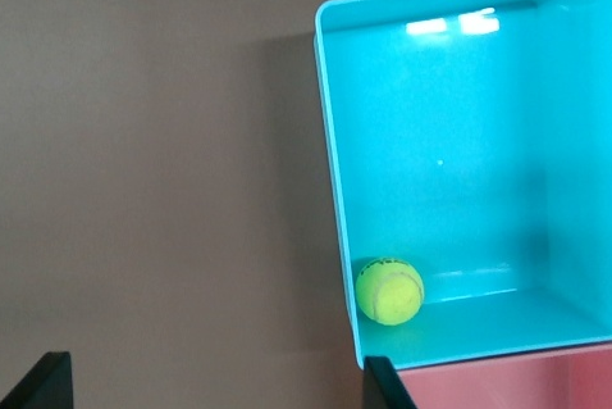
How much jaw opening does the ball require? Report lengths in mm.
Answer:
66 mm.
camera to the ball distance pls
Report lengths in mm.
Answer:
471 mm.
